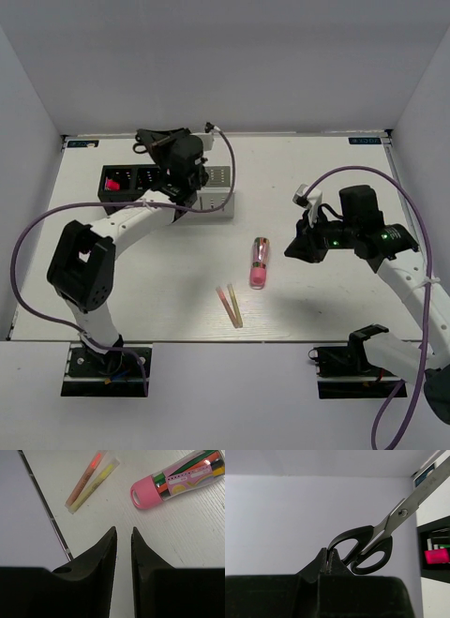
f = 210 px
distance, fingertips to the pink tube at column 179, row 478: 15.5cm.
